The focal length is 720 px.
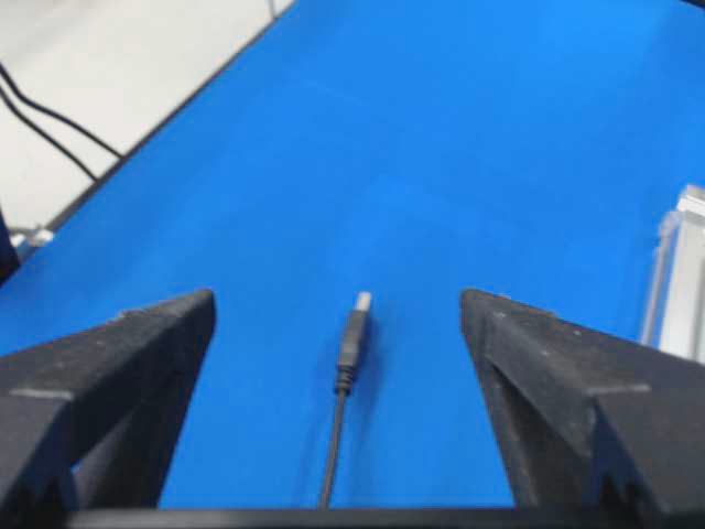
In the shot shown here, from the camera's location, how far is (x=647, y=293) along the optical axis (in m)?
0.32

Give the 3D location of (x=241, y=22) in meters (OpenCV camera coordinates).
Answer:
(-0.064, -0.152, 0.431)

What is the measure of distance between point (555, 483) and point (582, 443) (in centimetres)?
3.2

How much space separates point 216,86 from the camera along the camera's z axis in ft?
1.24

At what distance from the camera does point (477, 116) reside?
390 mm

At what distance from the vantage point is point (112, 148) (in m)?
0.35

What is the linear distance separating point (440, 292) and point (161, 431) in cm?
19.7

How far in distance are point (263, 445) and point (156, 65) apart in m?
0.24

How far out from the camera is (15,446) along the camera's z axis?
0.233ft

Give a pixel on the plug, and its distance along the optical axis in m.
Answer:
(355, 328), 0.268 m

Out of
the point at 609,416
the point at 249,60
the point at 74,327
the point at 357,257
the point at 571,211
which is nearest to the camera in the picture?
the point at 609,416

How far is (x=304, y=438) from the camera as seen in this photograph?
25.5 centimetres

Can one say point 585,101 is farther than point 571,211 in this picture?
Yes

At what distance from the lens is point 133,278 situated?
29.2 cm

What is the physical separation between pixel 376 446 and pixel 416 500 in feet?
0.08

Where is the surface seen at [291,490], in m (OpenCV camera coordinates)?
(-0.019, 0.073, 0.243)

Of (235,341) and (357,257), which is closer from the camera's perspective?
(235,341)

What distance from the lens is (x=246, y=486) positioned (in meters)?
0.24
